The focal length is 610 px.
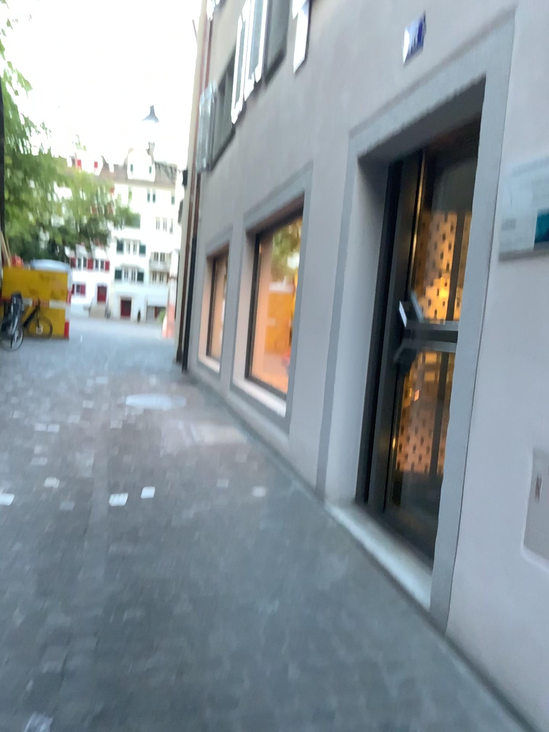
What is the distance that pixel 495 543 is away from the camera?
6.60 feet

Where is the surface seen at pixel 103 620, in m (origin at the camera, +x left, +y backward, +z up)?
(0.65, -2.32, -0.99)

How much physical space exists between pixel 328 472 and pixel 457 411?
1.56 metres

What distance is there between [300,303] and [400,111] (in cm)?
164

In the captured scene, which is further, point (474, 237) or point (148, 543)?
point (148, 543)

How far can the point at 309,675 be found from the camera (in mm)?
2053

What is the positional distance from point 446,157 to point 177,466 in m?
2.71

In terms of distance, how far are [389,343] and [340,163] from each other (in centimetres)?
118

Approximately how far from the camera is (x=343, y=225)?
3783mm

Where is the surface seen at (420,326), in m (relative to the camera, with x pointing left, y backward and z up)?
(-0.83, -3.46, 0.18)

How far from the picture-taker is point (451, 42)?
2531 millimetres

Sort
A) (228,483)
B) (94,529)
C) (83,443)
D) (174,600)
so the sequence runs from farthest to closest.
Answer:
1. (83,443)
2. (228,483)
3. (94,529)
4. (174,600)

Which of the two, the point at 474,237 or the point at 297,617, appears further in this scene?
the point at 297,617

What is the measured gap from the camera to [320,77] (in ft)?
14.2

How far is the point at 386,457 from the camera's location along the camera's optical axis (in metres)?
3.71

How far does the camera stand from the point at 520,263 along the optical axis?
6.59 feet

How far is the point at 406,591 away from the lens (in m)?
2.61

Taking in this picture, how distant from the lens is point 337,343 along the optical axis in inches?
149

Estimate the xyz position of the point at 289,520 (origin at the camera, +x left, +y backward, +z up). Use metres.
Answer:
(-0.09, -3.46, -0.92)

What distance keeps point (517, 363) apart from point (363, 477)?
179 cm

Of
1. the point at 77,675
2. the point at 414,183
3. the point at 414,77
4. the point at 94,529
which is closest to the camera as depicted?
the point at 77,675

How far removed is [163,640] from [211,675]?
0.89 feet

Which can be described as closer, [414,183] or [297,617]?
[297,617]
